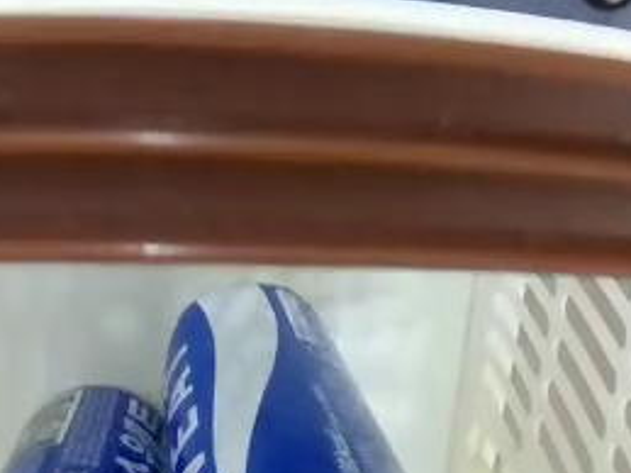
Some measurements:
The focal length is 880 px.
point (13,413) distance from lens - 0.25 metres
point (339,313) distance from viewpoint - 0.26 metres
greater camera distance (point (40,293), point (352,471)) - point (40,293)
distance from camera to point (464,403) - 0.28 metres
